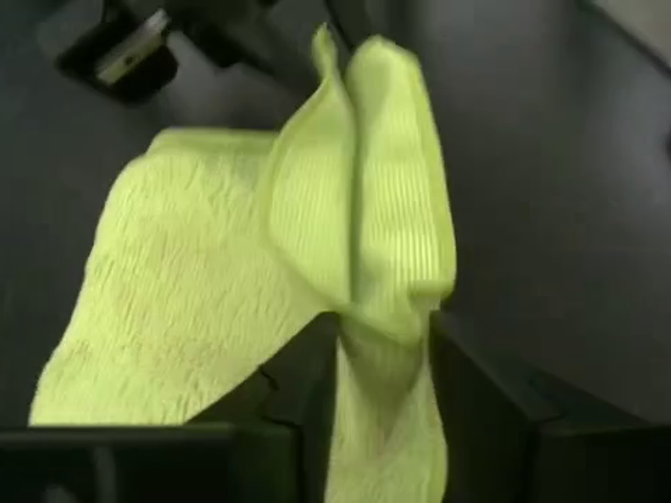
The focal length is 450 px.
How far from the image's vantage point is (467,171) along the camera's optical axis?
9.00 inches

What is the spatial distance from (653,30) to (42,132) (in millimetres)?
376

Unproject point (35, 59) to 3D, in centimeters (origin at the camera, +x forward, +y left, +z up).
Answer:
(30.2, 19.9, 12.8)

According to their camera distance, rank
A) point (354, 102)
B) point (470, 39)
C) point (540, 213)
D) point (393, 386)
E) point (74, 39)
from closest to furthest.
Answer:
point (393, 386) → point (354, 102) → point (74, 39) → point (540, 213) → point (470, 39)

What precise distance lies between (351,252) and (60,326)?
0.148 metres

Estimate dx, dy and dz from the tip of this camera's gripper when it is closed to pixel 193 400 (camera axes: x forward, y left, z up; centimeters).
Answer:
(4.8, 6.1, -3.2)

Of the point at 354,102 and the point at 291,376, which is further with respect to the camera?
the point at 354,102

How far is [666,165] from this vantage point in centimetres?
22.3

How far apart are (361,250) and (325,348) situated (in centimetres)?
4.1

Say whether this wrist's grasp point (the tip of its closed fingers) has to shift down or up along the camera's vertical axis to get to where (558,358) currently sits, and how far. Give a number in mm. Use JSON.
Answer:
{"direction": "down", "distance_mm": 22}

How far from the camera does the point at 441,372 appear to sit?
0.308ft

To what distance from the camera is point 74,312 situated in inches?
7.73

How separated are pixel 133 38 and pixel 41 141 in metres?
0.114

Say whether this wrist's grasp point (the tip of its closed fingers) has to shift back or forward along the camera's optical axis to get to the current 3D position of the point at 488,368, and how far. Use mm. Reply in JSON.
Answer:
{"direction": "back", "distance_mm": 35}

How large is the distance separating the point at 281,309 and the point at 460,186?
11.1 centimetres

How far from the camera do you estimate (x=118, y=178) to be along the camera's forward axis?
0.789 feet

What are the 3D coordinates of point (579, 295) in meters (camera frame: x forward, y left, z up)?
(0.189, -0.103, -0.019)

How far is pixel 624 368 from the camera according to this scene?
0.172m

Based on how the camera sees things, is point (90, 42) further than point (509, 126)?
No

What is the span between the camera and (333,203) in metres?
0.129

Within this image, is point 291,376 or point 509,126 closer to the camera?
point 291,376

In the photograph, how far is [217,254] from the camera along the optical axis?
186mm

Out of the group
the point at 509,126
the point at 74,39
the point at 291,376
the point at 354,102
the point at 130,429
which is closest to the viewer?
the point at 130,429

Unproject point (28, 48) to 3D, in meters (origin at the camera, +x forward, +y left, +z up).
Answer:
(0.310, 0.209, 0.138)

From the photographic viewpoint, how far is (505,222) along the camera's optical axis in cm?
21.1

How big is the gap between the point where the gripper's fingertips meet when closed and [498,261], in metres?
0.111

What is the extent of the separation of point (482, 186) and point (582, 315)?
0.076 meters
